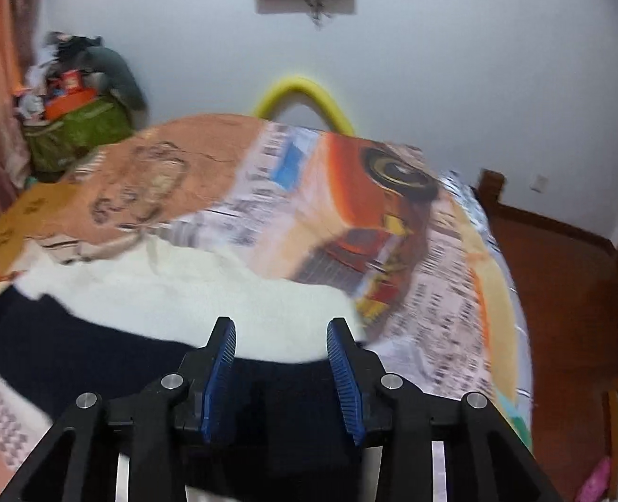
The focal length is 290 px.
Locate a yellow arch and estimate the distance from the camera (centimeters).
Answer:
(306, 90), 115.1 centimeters

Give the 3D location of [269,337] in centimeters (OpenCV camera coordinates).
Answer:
(-3.0, 6.7, 21.7)

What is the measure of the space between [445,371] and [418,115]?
1.24 meters

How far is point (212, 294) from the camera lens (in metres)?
0.26

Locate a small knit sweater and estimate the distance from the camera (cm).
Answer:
(193, 302), 25.0 cm

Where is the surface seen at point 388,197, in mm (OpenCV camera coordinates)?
(128, -85, 449)

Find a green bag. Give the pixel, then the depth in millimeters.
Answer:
(75,132), 997 millimeters

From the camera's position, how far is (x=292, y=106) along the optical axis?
1236 mm

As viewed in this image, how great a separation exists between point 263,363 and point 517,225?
162.2 cm

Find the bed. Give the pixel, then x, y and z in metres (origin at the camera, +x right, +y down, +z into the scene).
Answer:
[438, 283], at (0.140, 0.034, 0.289)

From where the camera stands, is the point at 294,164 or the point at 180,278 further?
the point at 294,164

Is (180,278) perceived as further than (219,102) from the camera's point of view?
No

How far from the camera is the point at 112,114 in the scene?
119.7cm

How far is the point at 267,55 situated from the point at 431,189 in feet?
3.46

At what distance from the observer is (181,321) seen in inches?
9.05

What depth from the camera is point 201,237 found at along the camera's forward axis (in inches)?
13.10

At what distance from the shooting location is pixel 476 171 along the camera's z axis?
1240 millimetres

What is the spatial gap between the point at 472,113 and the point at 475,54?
0.28m

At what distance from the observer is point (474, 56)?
2.894 ft

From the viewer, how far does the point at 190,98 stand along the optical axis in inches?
49.81

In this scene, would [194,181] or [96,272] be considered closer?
[96,272]
